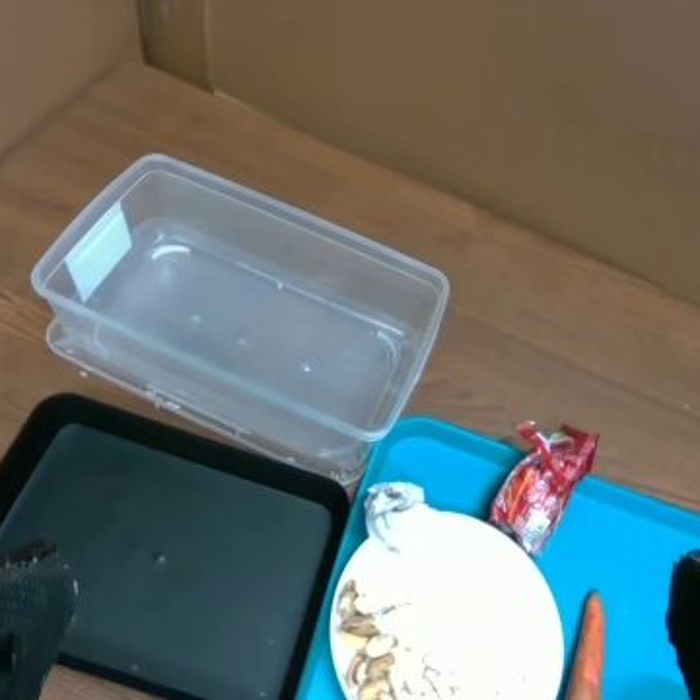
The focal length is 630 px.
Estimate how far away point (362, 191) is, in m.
0.766
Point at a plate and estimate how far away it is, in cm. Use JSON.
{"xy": [461, 572], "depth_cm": 52.6}
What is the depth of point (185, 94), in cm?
80.6
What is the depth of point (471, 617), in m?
0.510
